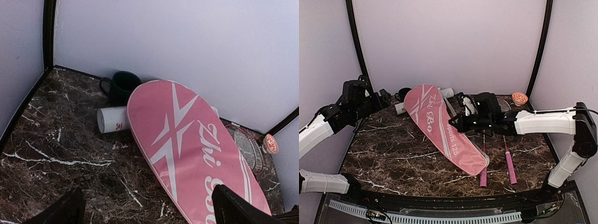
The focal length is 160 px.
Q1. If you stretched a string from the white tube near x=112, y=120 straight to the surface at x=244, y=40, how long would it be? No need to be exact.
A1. Close to 0.48 m.

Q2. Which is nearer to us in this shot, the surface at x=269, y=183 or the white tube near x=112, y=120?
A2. The white tube near x=112, y=120 sits closer.

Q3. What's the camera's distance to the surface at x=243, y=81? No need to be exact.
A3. Approximately 0.54 m.

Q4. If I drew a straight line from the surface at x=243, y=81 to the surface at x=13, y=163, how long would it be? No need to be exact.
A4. About 0.78 m.

